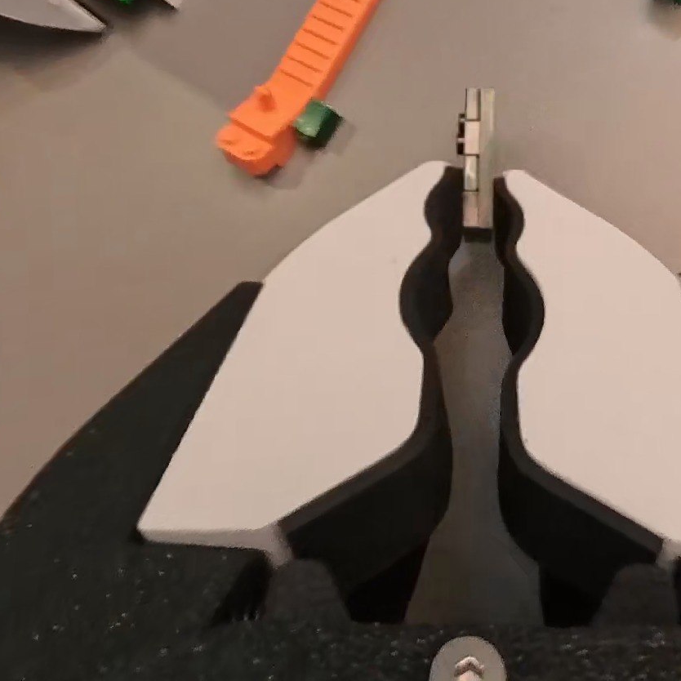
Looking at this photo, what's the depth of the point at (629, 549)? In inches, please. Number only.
2.5

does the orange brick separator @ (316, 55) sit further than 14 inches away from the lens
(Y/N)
N

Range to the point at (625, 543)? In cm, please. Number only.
6.4

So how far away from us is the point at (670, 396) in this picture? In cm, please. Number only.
7.3

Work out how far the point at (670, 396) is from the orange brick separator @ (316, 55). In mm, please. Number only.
143

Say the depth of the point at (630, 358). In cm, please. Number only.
7.9

